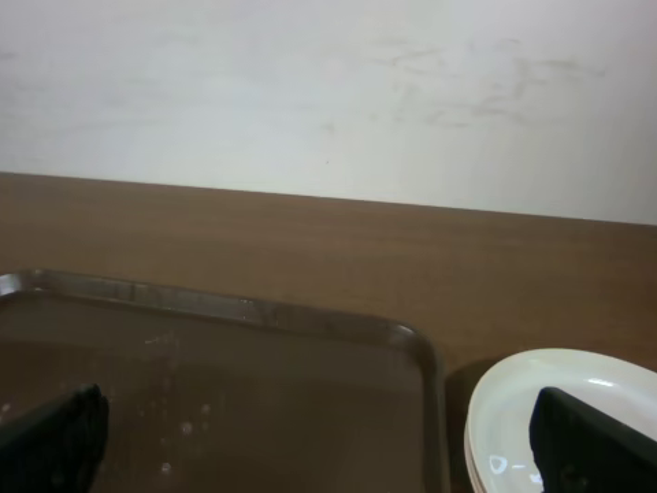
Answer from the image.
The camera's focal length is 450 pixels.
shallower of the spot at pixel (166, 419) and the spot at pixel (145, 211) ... the spot at pixel (166, 419)
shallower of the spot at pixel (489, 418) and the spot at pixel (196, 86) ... the spot at pixel (489, 418)
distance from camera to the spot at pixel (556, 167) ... 0.58 metres
